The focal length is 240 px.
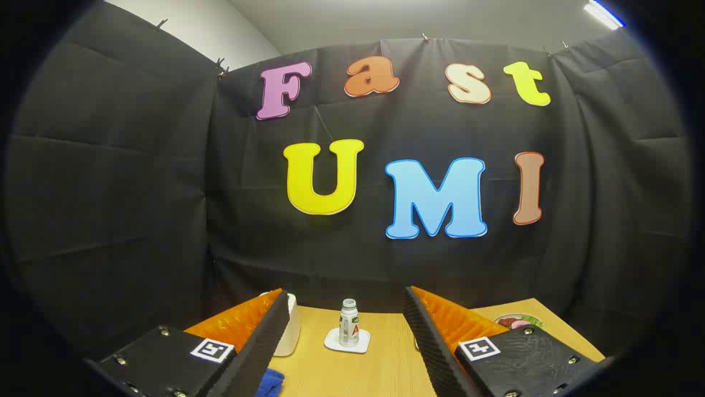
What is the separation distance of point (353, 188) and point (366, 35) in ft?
7.35

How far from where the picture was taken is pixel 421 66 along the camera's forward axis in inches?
32.57

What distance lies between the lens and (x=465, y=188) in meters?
0.77

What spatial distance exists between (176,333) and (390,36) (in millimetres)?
2764

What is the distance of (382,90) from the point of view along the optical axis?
84.7cm

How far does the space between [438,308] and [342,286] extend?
0.78m

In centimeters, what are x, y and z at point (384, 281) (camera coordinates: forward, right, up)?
(80.8, 11.6, -34.4)

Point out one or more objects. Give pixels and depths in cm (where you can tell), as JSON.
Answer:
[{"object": "blue cloth", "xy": [266, 390]}, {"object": "white container", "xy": [288, 332]}, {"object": "small white bottle", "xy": [349, 322], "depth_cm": 56.4}]

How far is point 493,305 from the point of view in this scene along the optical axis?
2.464ft

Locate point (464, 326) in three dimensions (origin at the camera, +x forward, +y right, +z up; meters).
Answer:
(0.089, 0.054, -0.071)

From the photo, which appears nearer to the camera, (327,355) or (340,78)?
(327,355)

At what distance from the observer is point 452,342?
3.10 inches

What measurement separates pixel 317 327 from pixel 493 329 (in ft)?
2.53

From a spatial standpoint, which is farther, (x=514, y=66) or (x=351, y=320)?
(x=514, y=66)

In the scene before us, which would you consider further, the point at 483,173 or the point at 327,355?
the point at 483,173

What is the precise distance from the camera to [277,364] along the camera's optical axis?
457mm

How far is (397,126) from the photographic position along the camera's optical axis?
0.83 metres

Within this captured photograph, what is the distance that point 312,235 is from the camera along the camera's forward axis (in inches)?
33.51
